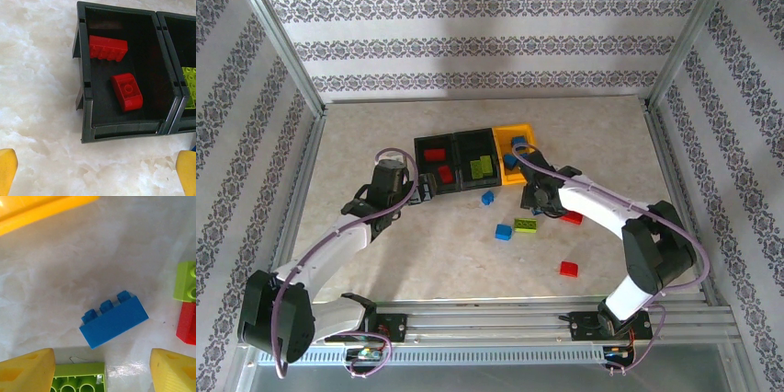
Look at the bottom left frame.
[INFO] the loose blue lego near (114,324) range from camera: 0.120 m
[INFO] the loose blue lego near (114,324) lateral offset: Right 0.009 m
